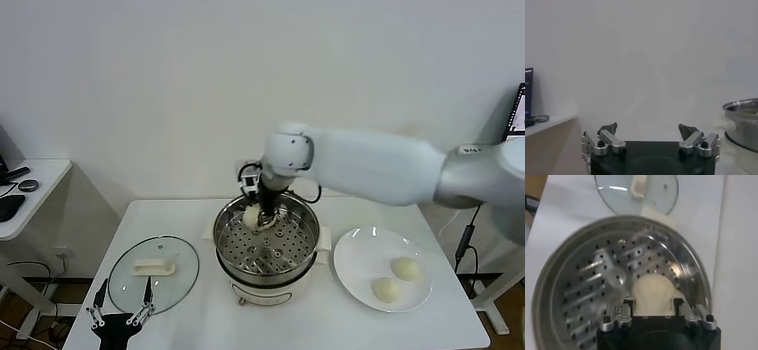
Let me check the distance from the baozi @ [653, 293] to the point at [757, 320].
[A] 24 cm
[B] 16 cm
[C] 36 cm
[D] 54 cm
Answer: D
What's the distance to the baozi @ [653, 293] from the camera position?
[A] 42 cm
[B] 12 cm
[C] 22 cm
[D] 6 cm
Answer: C
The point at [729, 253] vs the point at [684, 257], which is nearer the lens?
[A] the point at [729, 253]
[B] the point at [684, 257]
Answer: B
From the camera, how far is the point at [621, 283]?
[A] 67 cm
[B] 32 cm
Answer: B
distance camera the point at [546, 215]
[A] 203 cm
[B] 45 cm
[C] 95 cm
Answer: B
